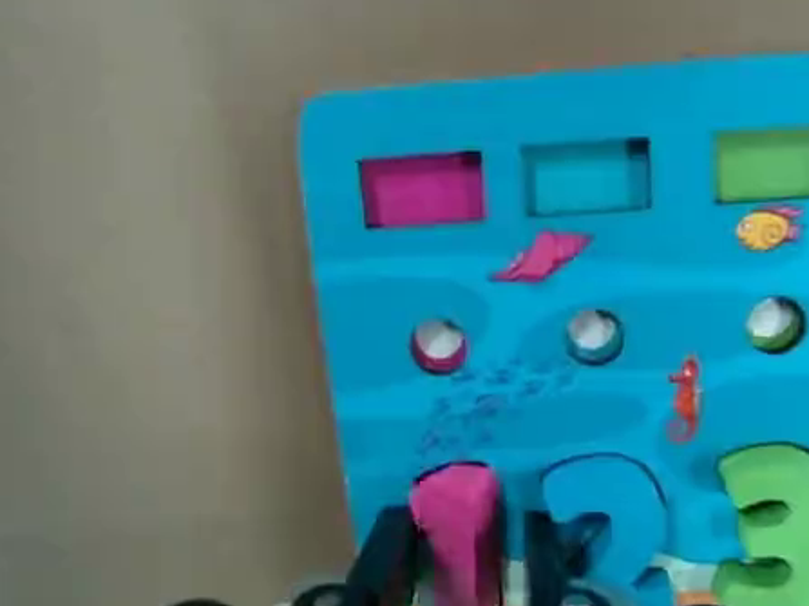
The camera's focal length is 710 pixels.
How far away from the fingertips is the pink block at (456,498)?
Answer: 2 centimetres.
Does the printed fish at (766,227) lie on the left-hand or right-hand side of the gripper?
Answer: Right.
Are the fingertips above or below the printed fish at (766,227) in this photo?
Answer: Below.
